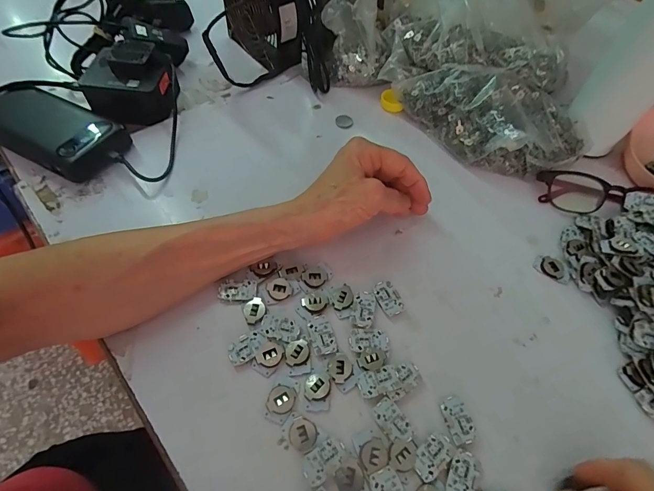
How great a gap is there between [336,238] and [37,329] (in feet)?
0.725

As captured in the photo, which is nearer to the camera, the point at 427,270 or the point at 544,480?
the point at 544,480

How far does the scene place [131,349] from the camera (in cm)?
26.9

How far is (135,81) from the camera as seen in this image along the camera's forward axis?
384mm

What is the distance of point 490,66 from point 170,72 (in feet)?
1.152

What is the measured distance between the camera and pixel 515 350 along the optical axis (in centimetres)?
28.3

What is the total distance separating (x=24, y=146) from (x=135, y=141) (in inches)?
3.83

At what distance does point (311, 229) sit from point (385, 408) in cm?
14.1

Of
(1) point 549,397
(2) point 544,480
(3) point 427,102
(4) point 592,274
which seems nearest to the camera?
(2) point 544,480

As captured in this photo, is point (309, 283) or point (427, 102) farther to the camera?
point (427, 102)

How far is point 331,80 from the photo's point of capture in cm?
45.3

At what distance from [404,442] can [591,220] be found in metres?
0.274

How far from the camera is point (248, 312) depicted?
0.284m

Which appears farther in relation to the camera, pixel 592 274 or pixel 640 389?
pixel 592 274

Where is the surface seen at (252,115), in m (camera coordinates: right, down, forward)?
(-0.085, -0.148, 0.420)

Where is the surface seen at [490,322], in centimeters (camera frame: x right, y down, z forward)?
(13.0, 6.2, 29.4)

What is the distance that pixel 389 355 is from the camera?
0.271 meters

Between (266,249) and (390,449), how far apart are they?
0.165 metres

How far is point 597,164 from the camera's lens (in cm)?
40.2

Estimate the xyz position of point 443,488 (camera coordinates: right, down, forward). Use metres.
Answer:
(0.072, 0.150, 0.228)

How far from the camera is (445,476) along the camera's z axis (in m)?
0.232

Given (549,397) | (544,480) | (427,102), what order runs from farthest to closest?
(427,102)
(549,397)
(544,480)

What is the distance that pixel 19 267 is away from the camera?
23.6cm
